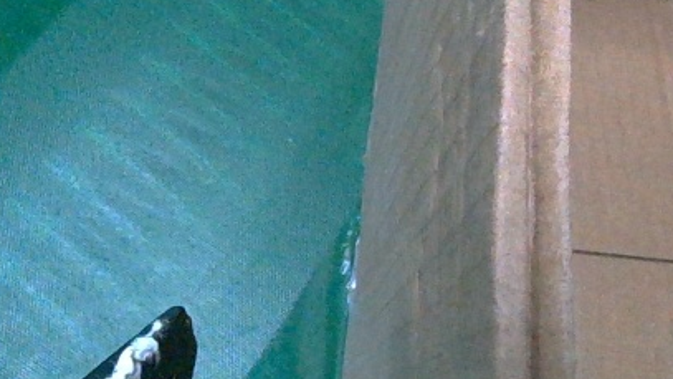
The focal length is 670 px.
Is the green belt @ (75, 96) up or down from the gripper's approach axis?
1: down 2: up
1: down
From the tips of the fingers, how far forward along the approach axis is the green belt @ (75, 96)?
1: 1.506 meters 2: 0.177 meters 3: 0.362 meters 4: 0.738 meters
2: 0.177 meters
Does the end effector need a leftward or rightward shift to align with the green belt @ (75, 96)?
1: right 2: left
2: left
